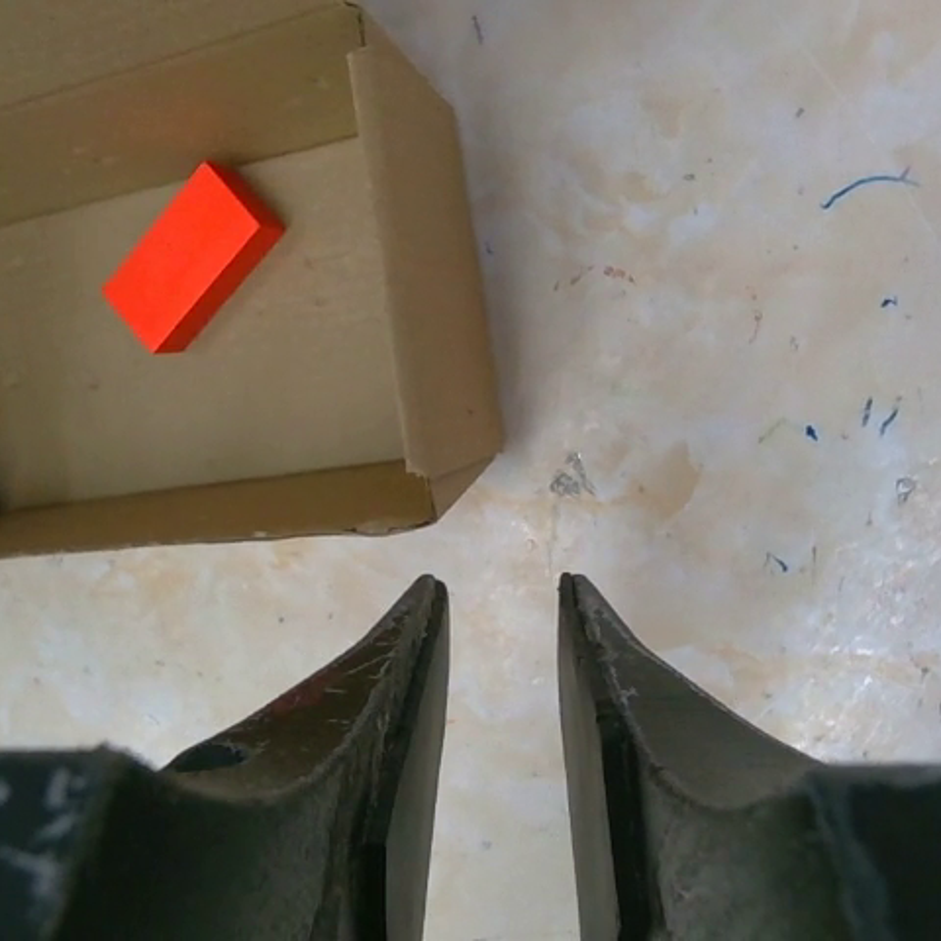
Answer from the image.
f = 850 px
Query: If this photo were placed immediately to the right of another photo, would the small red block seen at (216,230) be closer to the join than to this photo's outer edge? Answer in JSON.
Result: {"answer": "yes"}
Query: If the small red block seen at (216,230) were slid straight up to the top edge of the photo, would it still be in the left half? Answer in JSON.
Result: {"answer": "yes"}
